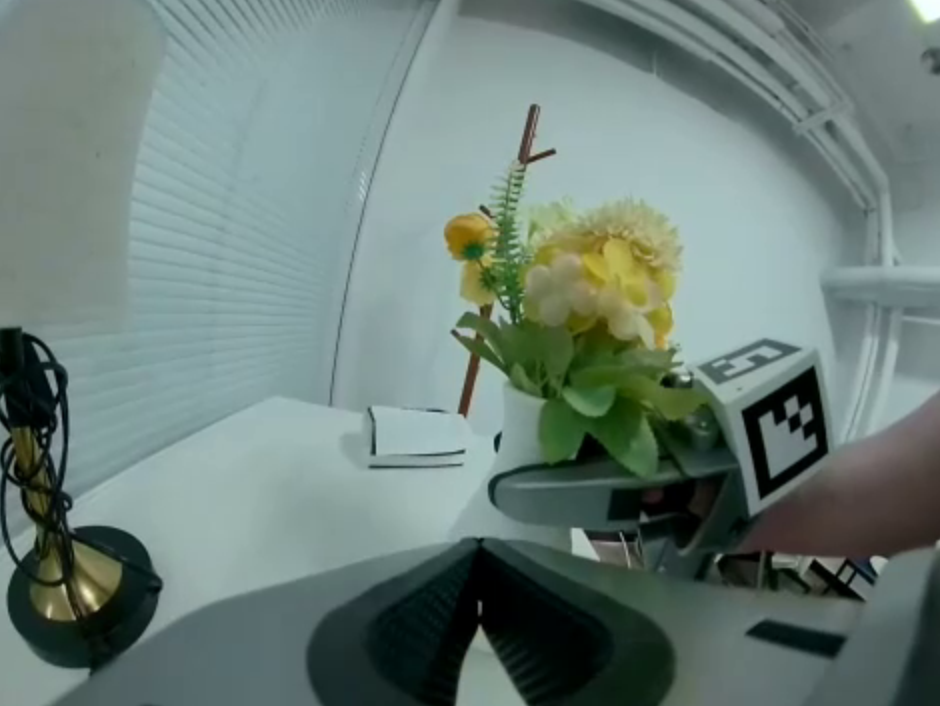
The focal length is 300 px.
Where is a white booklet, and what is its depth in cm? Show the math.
Location: (403, 437)
Edges: (369, 437), (467, 437)
Size in the image = 467 − 369 = 98 px
True size ≈ 15.4 cm
Depth = focal length × true size / size in the image = 300 × 15.4 / 98 = 47.1 cm
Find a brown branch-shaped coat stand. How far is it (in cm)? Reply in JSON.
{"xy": [527, 159], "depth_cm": 76.0}
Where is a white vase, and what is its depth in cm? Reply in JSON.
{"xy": [523, 405], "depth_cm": 17.4}
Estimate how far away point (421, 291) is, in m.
1.188
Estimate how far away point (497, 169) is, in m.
1.103
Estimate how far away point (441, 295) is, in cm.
119.9
